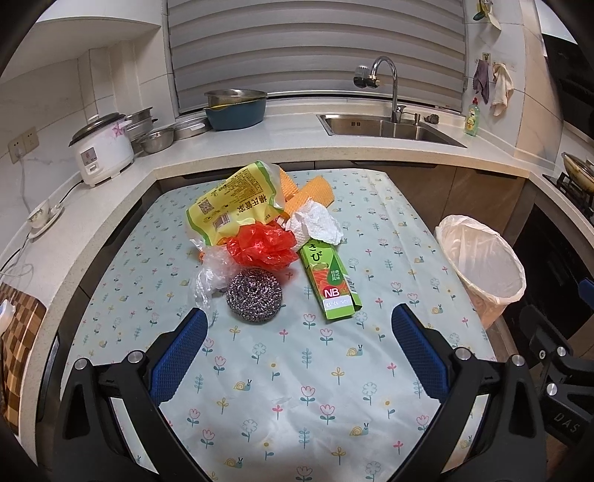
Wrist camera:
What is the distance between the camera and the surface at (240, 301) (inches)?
10.8 inches.
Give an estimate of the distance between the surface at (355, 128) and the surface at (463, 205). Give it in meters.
0.618 meters.
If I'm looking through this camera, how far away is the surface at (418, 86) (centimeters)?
93.2 centimeters.
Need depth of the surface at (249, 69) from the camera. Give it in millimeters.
886 millimeters.
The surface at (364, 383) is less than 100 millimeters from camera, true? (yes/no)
No.
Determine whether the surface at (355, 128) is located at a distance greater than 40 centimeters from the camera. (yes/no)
Yes.
